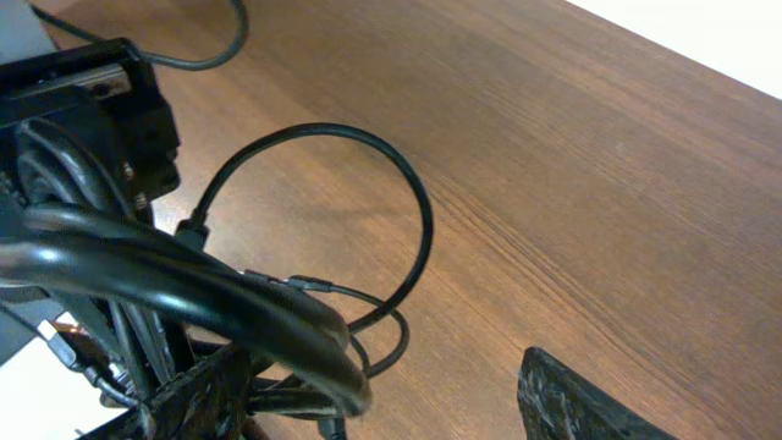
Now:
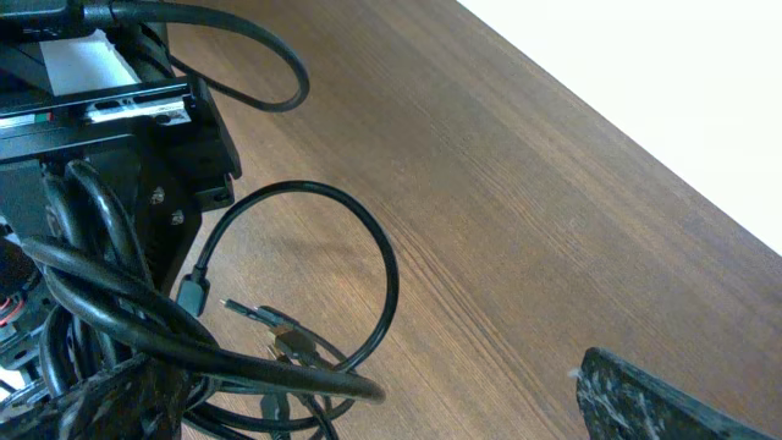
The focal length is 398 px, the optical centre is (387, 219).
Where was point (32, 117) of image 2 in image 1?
moved
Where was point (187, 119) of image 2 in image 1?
moved
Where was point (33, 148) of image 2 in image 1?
moved
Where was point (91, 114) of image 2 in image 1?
moved
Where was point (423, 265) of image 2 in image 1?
[470, 214]
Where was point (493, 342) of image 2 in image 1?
[555, 279]
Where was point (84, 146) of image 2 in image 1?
moved
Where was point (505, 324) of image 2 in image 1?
[565, 259]
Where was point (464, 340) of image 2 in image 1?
[525, 280]
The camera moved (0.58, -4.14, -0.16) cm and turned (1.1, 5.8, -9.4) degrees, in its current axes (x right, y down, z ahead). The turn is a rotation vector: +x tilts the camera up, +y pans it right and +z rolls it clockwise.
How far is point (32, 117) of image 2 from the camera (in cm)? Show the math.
In image 1: it moved, so can't triangulate
Depth ≈ 14.7 cm
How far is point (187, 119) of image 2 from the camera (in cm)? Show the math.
In image 1: it moved, so can't triangulate
Depth ≈ 16.7 cm
